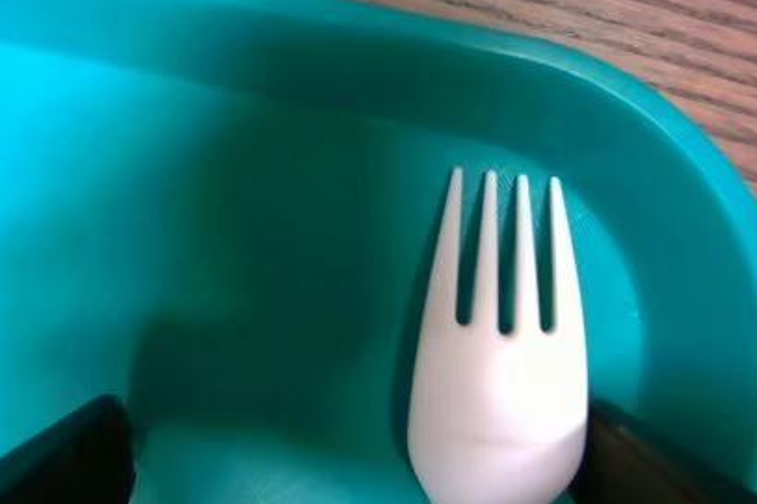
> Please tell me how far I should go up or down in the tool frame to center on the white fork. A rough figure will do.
Approximately 1 cm up.
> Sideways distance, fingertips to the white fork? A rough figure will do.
Around 2 cm to the right.
